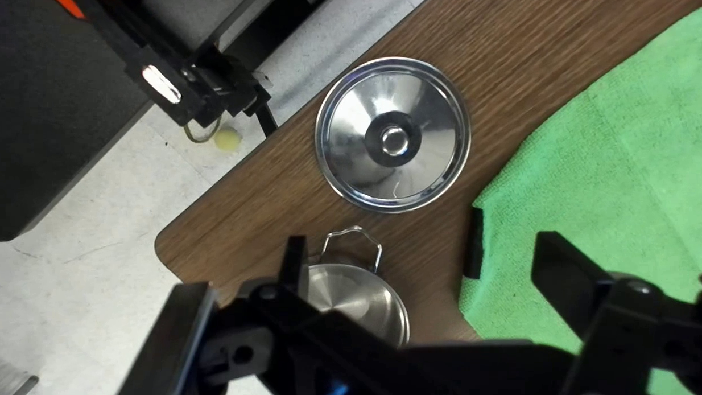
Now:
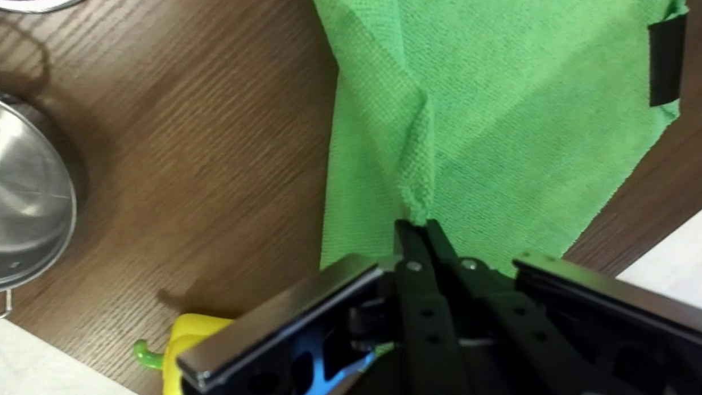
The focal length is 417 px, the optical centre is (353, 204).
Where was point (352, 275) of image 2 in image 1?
on the gripper
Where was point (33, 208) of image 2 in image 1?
hidden
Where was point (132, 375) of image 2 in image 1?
out of view
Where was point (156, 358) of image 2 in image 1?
out of view
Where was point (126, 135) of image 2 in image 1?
[421, 289]
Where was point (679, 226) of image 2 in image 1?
out of view
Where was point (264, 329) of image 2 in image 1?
on the gripper
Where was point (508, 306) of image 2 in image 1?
on the gripper
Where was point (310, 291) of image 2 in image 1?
on the gripper
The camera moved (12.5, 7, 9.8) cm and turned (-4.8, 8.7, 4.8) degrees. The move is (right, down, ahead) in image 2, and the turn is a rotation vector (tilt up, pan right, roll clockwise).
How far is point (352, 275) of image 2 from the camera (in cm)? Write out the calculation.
Match in image 1: it moves with the camera, so can't triangulate
Depth by eye ≈ 11.6 cm
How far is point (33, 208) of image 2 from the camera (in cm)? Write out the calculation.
Match in image 1: hidden, so can't triangulate
Depth by eye ≈ 20.4 cm
